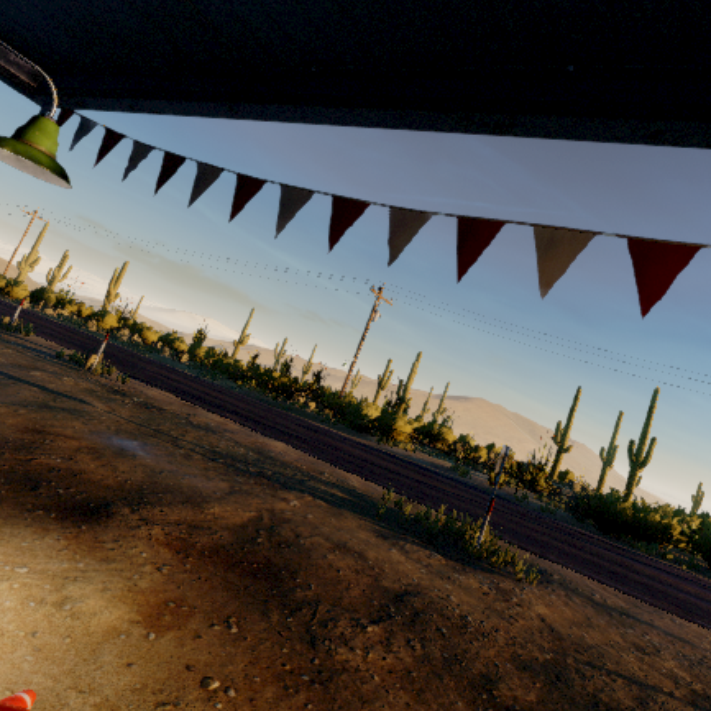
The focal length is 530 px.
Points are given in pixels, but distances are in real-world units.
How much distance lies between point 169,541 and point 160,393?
11370 mm

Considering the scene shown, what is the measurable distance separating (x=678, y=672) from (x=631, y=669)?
91 cm

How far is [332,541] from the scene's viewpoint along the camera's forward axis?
706 centimetres

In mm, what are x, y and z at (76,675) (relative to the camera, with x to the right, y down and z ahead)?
(-1545, 1805, 3345)

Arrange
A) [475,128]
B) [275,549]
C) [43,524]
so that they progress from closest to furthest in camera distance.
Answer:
1. [475,128]
2. [43,524]
3. [275,549]

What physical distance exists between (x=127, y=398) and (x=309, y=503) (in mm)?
6595

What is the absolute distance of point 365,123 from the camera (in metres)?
3.92

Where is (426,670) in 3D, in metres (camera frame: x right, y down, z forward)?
(0.63, 2.61, 4.51)

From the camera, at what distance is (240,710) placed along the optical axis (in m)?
3.43

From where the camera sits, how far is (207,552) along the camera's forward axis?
218 inches

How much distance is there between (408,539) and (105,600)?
16.5 ft

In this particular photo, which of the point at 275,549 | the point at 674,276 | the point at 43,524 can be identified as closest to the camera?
the point at 674,276

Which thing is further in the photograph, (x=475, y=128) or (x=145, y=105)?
(x=145, y=105)

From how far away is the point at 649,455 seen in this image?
38546 millimetres

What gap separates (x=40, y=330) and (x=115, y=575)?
22.2 metres

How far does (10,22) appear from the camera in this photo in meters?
5.44

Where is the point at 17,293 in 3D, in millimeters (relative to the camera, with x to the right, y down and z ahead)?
(-27584, -5448, 47607)

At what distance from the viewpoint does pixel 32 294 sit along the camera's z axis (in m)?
55.0

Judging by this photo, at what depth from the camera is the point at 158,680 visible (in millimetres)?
3482

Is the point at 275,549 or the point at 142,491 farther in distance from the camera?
the point at 142,491

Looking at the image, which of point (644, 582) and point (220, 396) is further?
point (220, 396)

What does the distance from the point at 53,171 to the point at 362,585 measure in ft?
15.7

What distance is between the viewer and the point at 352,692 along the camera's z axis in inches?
154
